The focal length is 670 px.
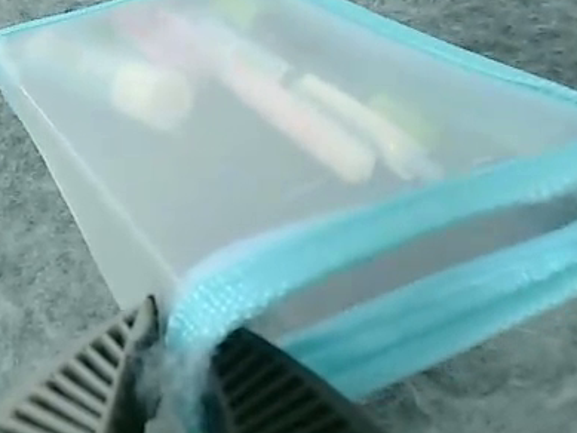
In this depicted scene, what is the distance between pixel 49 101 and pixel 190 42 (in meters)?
0.06

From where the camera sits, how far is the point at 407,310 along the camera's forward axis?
15.6 cm

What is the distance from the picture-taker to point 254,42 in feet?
0.78

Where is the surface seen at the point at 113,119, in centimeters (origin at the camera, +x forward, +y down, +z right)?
(20.7, -3.1, -5.5)

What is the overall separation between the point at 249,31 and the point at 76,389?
174 millimetres

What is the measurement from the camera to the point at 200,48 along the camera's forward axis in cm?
23.7

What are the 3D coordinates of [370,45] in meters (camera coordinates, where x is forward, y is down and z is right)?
(0.232, -0.059, 0.028)

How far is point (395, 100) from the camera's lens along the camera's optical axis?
0.21 metres

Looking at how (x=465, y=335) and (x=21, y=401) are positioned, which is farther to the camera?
(x=465, y=335)

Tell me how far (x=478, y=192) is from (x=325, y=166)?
5.1cm

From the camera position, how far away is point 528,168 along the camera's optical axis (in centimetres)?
15.1

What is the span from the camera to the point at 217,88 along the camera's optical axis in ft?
0.72

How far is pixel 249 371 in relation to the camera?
10.8cm

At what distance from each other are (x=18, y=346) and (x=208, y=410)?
0.369 feet

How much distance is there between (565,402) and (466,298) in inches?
1.77

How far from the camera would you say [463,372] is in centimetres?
18.5

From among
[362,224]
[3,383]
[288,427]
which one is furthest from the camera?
[3,383]

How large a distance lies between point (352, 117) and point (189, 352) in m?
0.11

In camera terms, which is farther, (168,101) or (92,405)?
(168,101)

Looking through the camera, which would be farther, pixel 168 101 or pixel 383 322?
pixel 168 101

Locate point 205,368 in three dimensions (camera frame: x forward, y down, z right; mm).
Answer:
(113, 26, -14)

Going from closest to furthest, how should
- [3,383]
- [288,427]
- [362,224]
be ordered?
1. [288,427]
2. [362,224]
3. [3,383]

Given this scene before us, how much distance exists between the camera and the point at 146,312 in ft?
0.41
